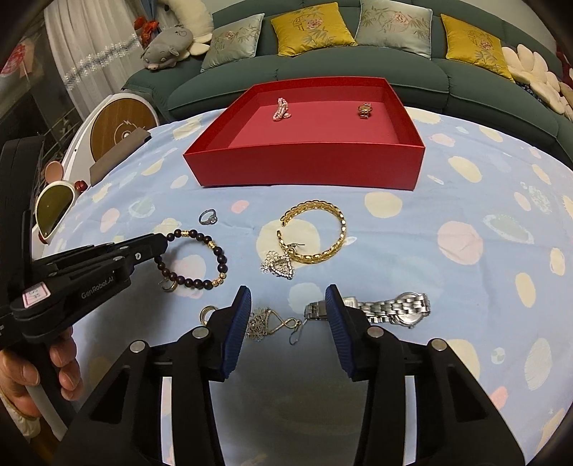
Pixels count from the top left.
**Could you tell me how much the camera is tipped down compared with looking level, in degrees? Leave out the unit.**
52

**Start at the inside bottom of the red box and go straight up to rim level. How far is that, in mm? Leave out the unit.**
48

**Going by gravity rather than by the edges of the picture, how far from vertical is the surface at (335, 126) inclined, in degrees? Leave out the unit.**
90

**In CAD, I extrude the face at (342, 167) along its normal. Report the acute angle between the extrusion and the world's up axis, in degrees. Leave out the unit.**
89

